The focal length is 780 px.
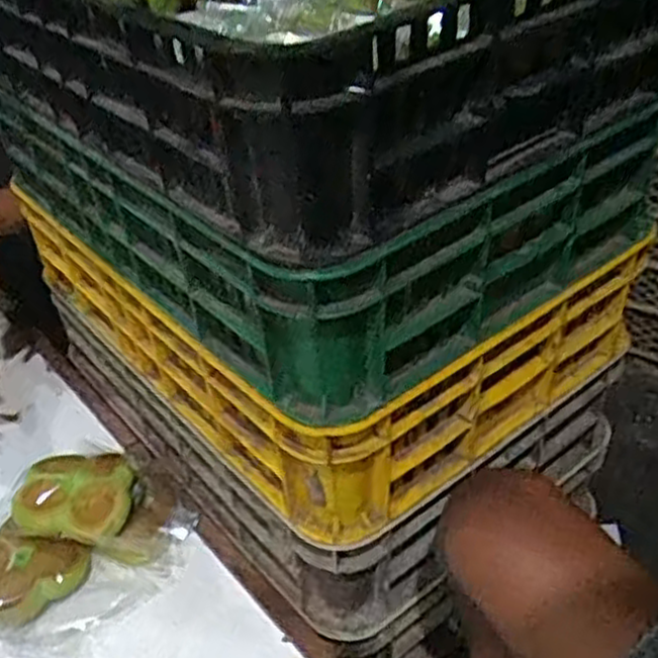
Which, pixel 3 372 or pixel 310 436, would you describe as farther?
pixel 3 372

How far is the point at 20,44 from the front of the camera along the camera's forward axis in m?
0.66

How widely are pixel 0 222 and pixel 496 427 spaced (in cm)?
60.6

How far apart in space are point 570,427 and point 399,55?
1.559ft

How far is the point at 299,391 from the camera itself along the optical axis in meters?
0.55

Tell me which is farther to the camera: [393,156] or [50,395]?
[50,395]

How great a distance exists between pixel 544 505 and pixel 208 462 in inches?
12.79

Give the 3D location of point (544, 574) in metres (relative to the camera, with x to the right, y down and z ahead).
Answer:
(0.133, 0.152, 0.502)

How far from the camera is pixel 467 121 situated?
50.2cm

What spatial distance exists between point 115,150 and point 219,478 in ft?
1.05

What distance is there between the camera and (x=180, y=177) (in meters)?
0.52

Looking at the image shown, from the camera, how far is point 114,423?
89.2 centimetres

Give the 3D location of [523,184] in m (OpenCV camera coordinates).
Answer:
(0.136, -0.102, 0.559)

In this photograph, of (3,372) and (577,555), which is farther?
(3,372)

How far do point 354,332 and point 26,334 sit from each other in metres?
0.67

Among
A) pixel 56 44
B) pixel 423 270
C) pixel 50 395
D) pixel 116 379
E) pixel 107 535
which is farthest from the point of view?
pixel 50 395

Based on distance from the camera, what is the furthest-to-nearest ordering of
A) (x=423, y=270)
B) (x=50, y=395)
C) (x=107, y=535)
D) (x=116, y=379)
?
(x=50, y=395), (x=116, y=379), (x=107, y=535), (x=423, y=270)

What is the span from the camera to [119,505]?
722 mm

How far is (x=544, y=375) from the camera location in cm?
71.1

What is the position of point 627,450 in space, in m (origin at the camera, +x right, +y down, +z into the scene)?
(0.411, 0.167, 1.127)

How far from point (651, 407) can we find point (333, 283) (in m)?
0.87

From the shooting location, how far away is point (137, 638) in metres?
0.69

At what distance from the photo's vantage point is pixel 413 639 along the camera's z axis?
77.7 cm
